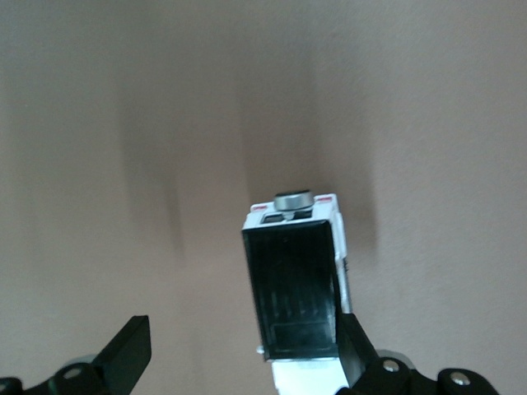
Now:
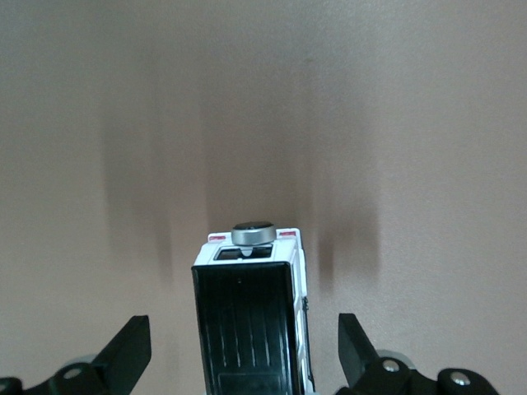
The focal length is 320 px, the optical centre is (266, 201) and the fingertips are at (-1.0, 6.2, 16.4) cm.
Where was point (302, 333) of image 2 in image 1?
[344, 288]
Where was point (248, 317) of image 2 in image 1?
[294, 272]
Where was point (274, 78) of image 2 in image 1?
[302, 55]
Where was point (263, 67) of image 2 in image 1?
[290, 46]
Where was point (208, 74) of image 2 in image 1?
[240, 57]
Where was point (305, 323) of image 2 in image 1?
[345, 280]
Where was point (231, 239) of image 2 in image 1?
[274, 206]
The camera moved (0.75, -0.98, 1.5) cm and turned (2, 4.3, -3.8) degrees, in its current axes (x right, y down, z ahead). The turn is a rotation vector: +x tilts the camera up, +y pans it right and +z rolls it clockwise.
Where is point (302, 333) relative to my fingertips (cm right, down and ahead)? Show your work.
Same point in image 1: (344, 288)
Lens distortion: small
Without the rotation = (344, 288) rotated by (-2, -4.3, 3.8) degrees = (313, 303)
Shift in y = 303 - 333 = -30 px
Pixels from centre = 303 - 201 = 102 px
Depth = (focal length × move down - pixels from centre × move ahead) / shift = (320 × (-0.98) - 102 × 1.5) / (-30) = (-313.6 - 153) / (-30) = -466.6 / (-30) = 15.6 cm
Right of the camera = (x - centre x) × depth / focal length = (302 - 266) × 15.6 / 320 = 1.8 cm
Down from the camera = (y - centre y) × depth / focal length = (333 - 201) × 15.6 / 320 = 6.4 cm
Offset = (right, down, depth) - fingertips = (1.8, 6.4, 15.6) - (-1.0, 6.2, 16.4) = (2.8, 0.2, -0.8) cm
Would the fingertips close on that exact spot? maybe
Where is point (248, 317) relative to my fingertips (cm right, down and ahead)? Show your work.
Same point in image 1: (294, 272)
Lens distortion: small
Without the rotation = (294, 272) rotated by (-2, -4.3, 3.8) degrees = (265, 284)
Shift in y = 284 - 317 = -33 px
Pixels from centre = 284 - 201 = 83 px
Depth = (focal length × move down - pixels from centre × move ahead) / shift = (320 × (-0.98) - 83 × 1.5) / (-33) = (-313.6 - 124.5) / (-33) = -438.1 / (-33) = 13.3 cm
Right of the camera = (x - centre x) × depth / focal length = (248 - 266) × 13.3 / 320 = -0.7 cm
Down from the camera = (y - centre y) × depth / focal length = (317 - 201) × 13.3 / 320 = 4.8 cm
Offset = (right, down, depth) - fingertips = (-0.7, 4.8, 13.3) - (-1.0, 6.2, 16.4) = (0.3, -1.4, -3.1) cm
Would the fingertips close on that exact spot? maybe
